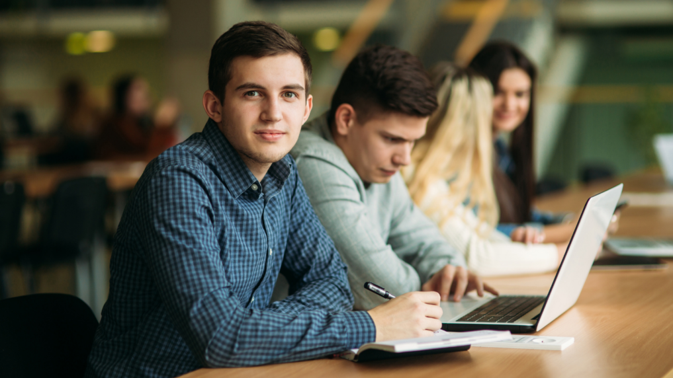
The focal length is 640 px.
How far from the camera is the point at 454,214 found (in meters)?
2.00

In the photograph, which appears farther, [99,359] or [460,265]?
[460,265]

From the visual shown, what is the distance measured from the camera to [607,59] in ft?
28.5

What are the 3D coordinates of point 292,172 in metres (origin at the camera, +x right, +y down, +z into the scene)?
(-0.10, -0.04, 1.41)

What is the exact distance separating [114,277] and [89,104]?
756 cm

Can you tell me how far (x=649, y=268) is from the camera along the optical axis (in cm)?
191

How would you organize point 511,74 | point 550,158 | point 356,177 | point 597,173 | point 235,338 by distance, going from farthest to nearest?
point 550,158 → point 597,173 → point 511,74 → point 356,177 → point 235,338

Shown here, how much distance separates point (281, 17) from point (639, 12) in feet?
17.6

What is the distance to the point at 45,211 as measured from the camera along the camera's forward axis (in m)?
3.96

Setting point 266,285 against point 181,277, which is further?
point 266,285

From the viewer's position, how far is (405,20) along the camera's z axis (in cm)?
863

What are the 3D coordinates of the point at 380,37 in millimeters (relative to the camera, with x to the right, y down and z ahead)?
(606, -2108, 8844)

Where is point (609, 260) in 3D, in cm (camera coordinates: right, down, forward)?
(85, 22, 200)

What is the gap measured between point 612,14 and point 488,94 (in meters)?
7.84

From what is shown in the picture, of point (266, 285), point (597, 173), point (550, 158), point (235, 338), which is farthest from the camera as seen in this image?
point (550, 158)

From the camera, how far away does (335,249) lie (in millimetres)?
1446

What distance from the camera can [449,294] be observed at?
1576 mm

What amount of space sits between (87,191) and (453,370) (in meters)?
2.96

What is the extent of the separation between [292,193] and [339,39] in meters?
10.4

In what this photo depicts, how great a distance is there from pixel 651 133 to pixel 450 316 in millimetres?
7504

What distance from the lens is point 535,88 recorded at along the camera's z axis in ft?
8.72

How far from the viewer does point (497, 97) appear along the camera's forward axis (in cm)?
256

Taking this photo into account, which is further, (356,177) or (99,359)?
(356,177)
